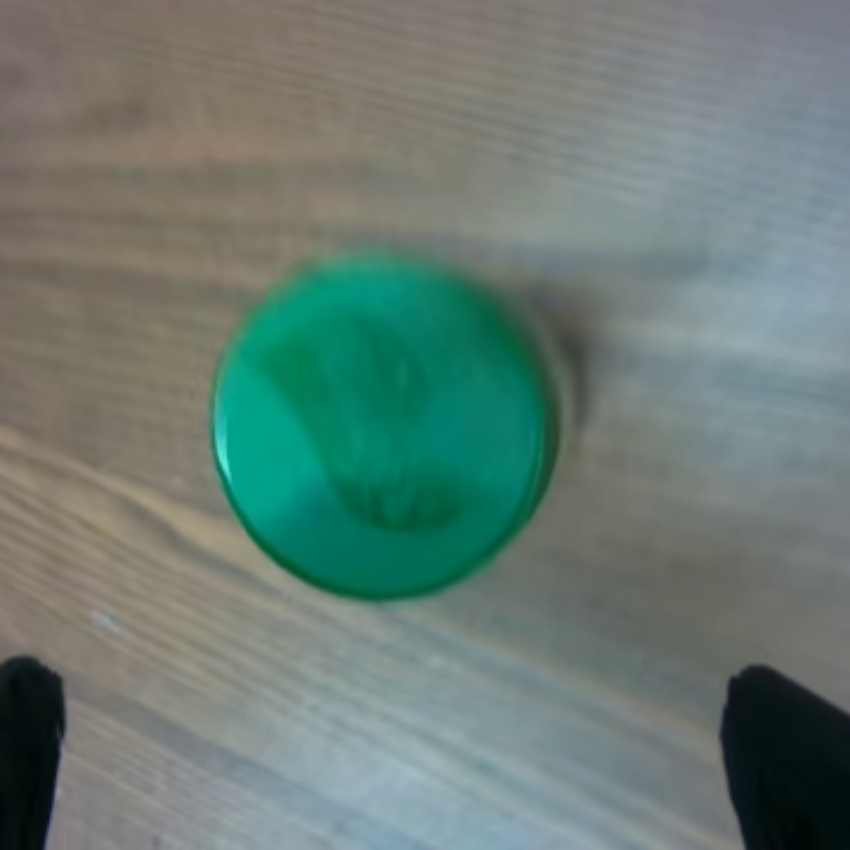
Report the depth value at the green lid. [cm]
Roughly 14.0cm.

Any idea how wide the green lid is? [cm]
Roughly 6.4cm.

